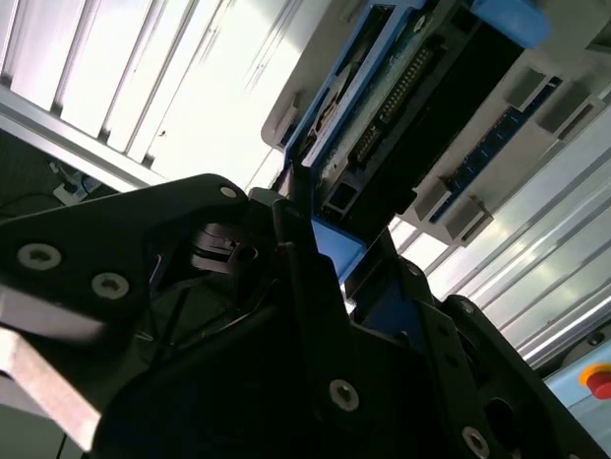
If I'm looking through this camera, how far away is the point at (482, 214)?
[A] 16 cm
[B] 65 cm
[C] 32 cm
[C]
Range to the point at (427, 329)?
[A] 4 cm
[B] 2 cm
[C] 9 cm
[C]
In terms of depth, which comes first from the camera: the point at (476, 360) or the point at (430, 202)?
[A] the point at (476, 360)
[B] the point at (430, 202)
[A]
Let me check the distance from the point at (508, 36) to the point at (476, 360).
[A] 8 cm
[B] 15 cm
[A]
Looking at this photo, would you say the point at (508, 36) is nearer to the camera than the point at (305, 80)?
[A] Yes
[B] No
[A]
